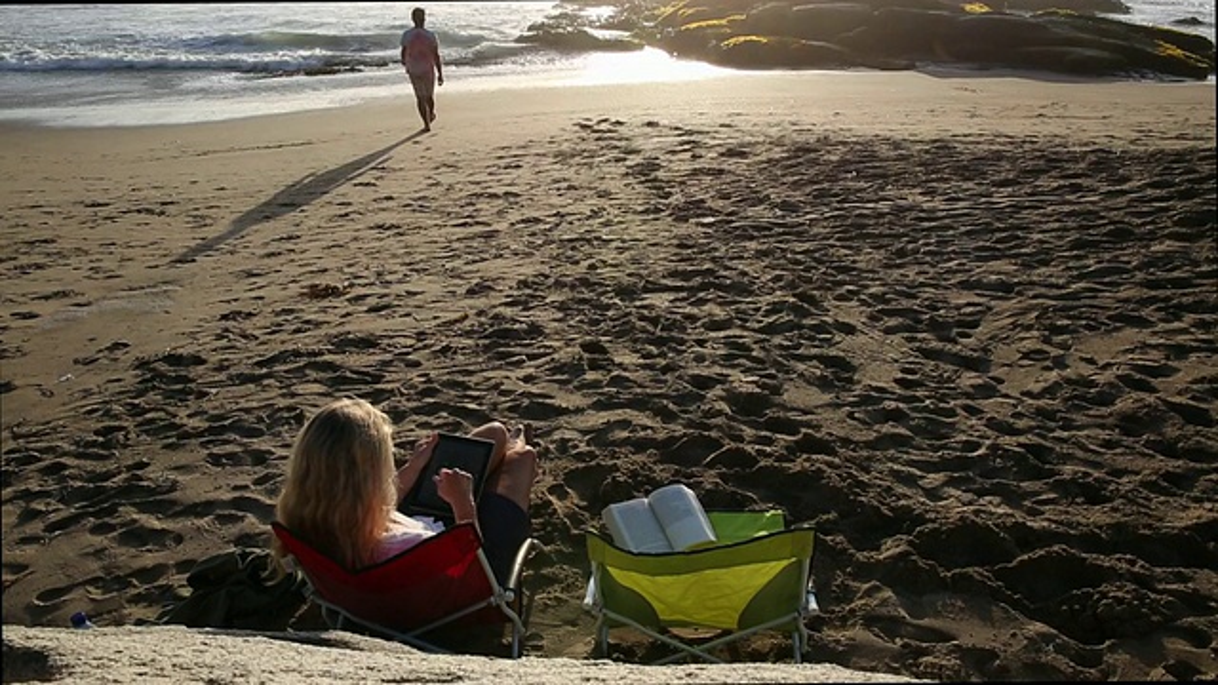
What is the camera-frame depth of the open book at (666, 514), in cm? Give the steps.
Opposite edges: (602, 519), (710, 520)
Real size across the view ≈ 35.4 cm
Size in the image = sqrt((710 - 602)^2 + (520 - 519)^2) = 108 px
Focal length ≈ 1070 px
Depth = focal length * real size / size in the image = 1070 * 35.4 / 108 = 350.7 cm
